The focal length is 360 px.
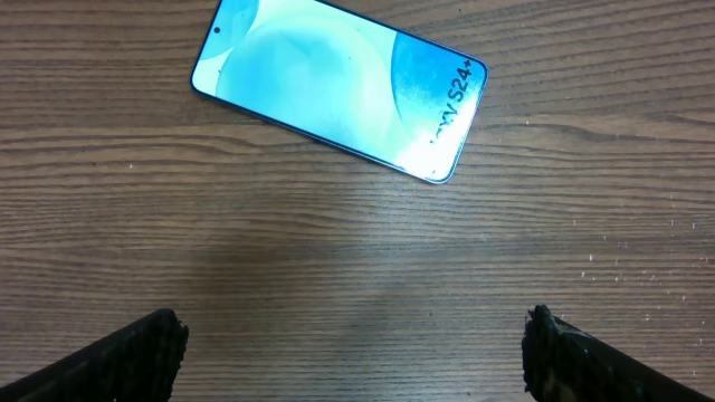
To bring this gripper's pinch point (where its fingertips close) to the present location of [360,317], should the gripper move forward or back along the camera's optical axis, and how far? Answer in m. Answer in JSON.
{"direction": "forward", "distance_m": 0.113}

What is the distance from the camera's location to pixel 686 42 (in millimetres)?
217

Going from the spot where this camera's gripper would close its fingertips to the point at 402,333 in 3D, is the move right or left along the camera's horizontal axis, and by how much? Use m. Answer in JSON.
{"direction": "right", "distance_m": 0.026}

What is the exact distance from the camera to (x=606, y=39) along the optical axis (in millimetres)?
216

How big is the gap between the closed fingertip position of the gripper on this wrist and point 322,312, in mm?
118

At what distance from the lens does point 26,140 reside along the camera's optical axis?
20.8 centimetres

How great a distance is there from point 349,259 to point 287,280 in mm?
37

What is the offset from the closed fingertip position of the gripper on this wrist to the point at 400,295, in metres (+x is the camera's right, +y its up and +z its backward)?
(0.025, -0.020, -0.114)

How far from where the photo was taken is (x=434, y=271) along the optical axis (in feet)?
0.689

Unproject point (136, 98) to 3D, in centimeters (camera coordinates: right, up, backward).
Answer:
(-13.0, 6.0, -21.0)

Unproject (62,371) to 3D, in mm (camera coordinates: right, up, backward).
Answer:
(-51, -29, -62)

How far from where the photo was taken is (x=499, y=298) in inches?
8.28

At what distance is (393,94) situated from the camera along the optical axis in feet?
0.668

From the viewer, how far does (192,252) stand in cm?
20.8

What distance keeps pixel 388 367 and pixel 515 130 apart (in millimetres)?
157

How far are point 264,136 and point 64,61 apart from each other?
0.125 m

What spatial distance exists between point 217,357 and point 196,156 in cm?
11.6

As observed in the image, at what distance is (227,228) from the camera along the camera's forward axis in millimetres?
209

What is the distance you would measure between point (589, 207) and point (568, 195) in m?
0.014

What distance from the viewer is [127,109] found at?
8.26 inches

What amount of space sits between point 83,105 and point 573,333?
260 mm

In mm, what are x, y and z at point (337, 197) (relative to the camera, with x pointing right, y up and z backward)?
(-12, 3, -210)
